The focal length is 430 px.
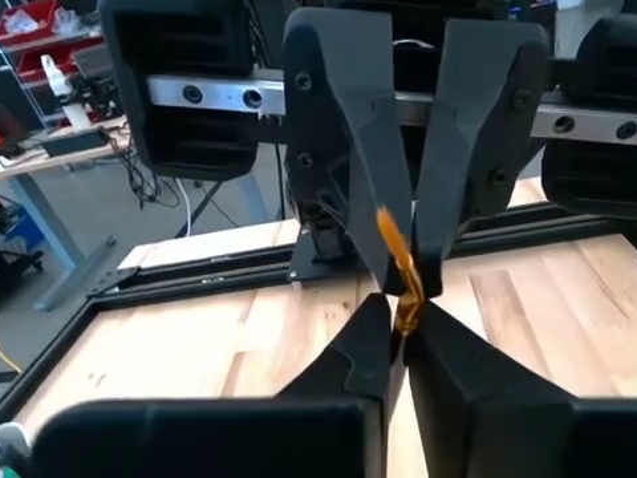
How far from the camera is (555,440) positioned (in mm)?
35

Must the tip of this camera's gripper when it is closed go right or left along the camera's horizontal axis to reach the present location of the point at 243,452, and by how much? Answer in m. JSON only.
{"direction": "left", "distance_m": 0.027}

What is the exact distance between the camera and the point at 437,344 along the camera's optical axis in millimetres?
75

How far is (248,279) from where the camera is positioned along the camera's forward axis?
0.604 meters

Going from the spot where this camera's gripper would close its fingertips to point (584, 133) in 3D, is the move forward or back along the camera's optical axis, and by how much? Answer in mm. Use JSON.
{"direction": "forward", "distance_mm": 24}

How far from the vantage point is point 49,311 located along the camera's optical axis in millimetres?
2491

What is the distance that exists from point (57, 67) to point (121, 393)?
2614mm

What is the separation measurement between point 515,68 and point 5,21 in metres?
5.464

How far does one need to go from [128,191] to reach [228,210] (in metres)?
1.396

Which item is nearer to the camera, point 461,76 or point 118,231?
point 461,76

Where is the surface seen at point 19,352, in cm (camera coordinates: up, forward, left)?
(-55.2, 221.3, 144.7)

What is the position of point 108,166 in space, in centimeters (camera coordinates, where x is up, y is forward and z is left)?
(75.4, 468.6, 217.5)

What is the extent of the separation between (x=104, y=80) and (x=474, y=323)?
2.852 m

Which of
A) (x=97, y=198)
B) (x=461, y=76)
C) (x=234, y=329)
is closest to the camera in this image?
(x=461, y=76)

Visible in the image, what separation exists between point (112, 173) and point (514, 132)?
4893 millimetres

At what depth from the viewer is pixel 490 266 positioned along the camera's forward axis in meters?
0.512

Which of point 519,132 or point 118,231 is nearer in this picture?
point 519,132

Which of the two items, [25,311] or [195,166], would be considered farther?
[25,311]

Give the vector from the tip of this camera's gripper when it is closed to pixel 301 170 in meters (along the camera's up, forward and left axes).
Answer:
(0.042, 0.032, 0.026)

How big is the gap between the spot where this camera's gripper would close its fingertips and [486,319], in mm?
375

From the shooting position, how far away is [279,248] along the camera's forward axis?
0.646 metres

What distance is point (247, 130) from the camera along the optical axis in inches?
6.27

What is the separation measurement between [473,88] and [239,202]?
9.859 ft

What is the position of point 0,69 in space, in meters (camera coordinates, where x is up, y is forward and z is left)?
(1.637, 4.445, 3.056)

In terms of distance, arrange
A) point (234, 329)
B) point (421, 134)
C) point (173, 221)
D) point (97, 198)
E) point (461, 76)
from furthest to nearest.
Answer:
1. point (97, 198)
2. point (173, 221)
3. point (234, 329)
4. point (421, 134)
5. point (461, 76)

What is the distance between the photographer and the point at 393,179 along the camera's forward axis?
0.321 feet

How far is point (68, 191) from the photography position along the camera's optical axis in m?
4.269
